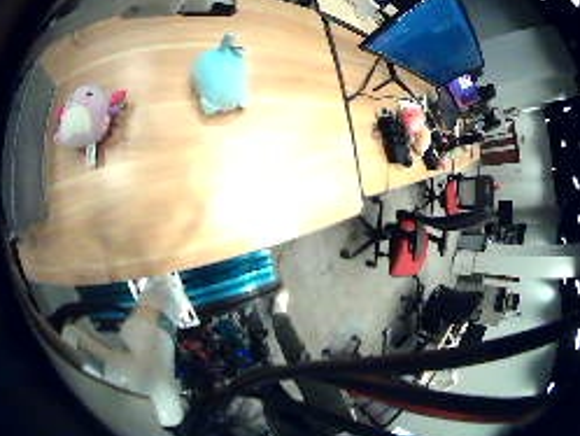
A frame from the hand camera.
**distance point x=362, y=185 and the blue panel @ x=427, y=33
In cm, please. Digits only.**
59.7

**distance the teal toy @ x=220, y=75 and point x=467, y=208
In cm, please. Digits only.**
283.2

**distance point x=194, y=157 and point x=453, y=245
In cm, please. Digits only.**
446.7

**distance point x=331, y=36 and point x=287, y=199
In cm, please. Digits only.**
66.9

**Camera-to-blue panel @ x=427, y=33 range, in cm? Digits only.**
23.8

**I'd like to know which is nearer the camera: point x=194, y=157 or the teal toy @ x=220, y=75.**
teal toy @ x=220, y=75

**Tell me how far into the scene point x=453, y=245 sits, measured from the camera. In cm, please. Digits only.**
279.9

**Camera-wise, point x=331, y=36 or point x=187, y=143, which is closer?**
point x=187, y=143

